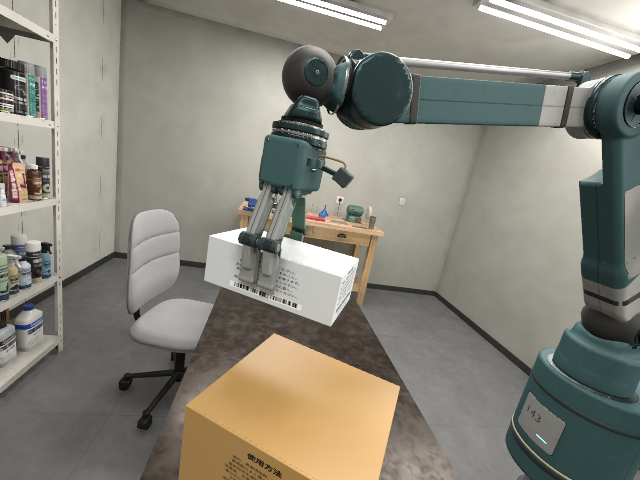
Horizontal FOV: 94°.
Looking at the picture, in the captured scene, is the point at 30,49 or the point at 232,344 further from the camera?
the point at 30,49

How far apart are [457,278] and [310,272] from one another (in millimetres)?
3721

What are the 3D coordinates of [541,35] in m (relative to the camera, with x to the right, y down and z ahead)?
(1.591, -1.469, 2.136)

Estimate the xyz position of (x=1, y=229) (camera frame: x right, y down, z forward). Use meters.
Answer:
(-2.014, -0.066, 1.881)

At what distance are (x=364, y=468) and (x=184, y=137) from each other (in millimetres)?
3474

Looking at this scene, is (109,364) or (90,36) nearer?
(109,364)

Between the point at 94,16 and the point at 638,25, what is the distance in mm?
3915

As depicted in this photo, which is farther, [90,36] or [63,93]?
[90,36]

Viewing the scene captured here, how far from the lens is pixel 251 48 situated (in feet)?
10.015

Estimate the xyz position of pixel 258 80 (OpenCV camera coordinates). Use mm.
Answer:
(-649, -1682, 3136)

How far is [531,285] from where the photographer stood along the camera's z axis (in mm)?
2694

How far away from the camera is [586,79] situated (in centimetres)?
66.1

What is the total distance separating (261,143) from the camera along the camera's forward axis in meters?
3.299

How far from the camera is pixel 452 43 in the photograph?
8.171 feet

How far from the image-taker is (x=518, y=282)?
283.2 cm

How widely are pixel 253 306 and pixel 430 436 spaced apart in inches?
34.87

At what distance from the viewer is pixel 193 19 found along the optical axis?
9.574 feet

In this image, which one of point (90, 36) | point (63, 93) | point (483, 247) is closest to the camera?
point (63, 93)

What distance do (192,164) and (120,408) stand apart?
2432 millimetres

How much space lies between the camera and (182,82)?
304.0 cm

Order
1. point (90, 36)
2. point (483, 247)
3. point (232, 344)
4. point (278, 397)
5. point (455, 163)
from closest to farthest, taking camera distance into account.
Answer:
1. point (278, 397)
2. point (232, 344)
3. point (90, 36)
4. point (483, 247)
5. point (455, 163)

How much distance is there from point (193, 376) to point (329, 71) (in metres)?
0.923

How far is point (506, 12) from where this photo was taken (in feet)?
6.233
